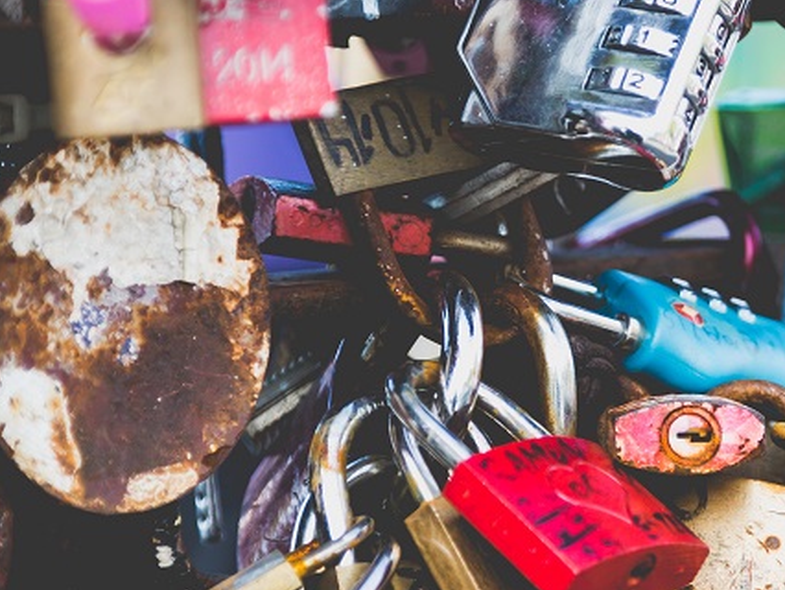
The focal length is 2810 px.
how long the red padlock located at [562, 513] in real life
=> roughly 6.1 centimeters
What is the depth value of the red padlock located at [562, 513]?
=> roughly 49.8 centimeters
what is distance of the blue padlock located at [699, 338] to the camera
=> roughly 55.6 centimeters
